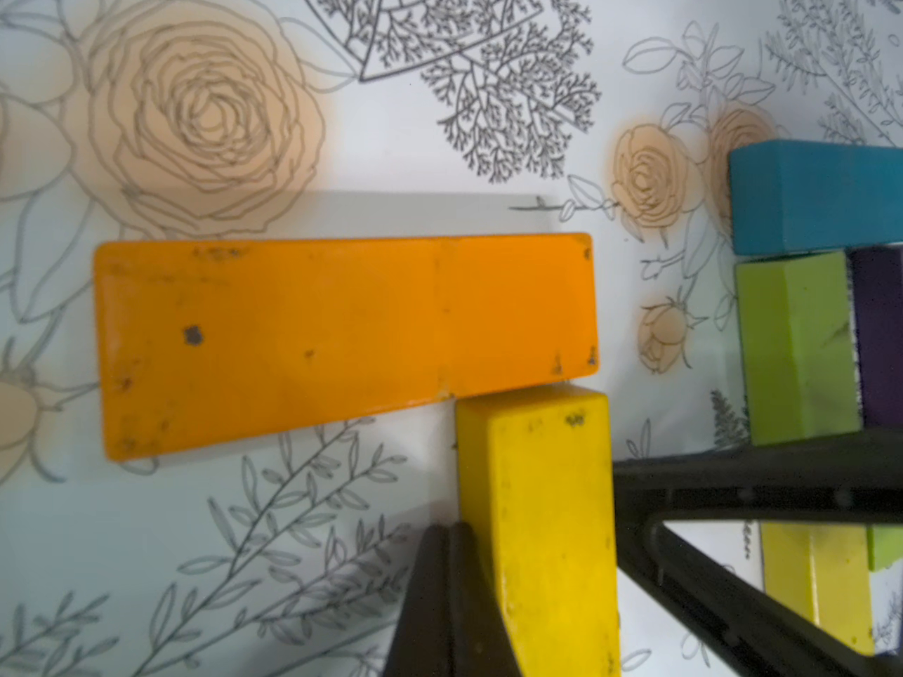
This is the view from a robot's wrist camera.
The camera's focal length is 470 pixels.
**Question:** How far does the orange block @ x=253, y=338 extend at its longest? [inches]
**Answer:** 3.4

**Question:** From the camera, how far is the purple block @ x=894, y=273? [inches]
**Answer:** 6.1

